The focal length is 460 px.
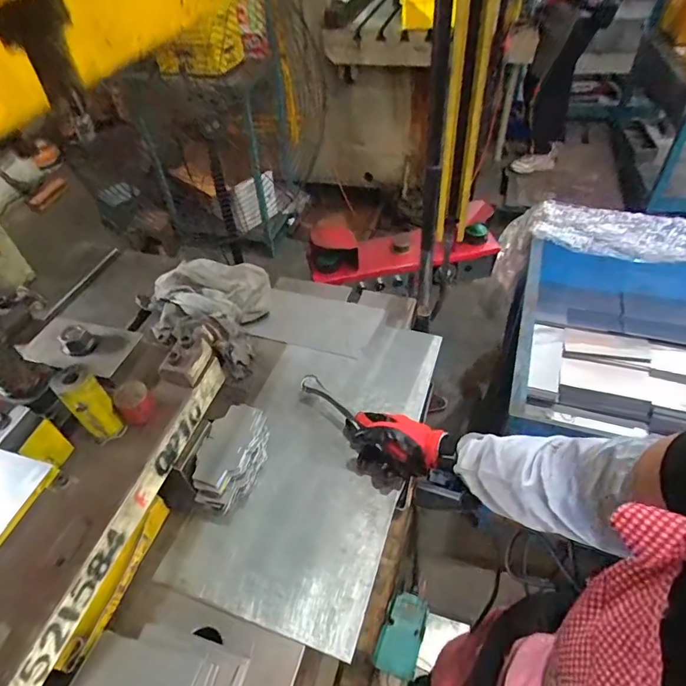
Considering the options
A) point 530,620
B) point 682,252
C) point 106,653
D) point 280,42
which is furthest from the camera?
point 280,42

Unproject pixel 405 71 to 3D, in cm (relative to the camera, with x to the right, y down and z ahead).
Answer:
(32.3, -141.0, 239.6)

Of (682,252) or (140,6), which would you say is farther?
(682,252)

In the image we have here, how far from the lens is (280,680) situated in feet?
1.625

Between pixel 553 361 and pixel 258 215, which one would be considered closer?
pixel 553 361

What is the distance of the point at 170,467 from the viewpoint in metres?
0.580

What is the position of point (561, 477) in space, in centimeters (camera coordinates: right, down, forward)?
(20.6, 12.6, 43.3)

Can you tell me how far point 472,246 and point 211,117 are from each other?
2.773ft

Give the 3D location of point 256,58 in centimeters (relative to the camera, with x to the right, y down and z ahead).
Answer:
(-45.9, -151.6, 245.3)

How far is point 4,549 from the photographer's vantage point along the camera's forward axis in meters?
0.456

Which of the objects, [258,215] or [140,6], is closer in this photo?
[140,6]

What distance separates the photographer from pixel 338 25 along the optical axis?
7.523ft

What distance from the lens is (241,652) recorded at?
51.7 centimetres

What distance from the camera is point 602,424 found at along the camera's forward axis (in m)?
1.486

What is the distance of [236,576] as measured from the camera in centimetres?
57.2

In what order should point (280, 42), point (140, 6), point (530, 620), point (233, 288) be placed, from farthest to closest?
point (280, 42) → point (233, 288) → point (530, 620) → point (140, 6)

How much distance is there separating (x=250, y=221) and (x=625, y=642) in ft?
8.306

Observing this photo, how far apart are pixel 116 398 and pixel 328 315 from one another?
41.1cm

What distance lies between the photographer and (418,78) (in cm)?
243.1

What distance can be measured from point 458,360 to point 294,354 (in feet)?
5.345

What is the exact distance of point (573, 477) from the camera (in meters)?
0.423

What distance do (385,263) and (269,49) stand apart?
5.798ft

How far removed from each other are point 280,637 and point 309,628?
0.034 m
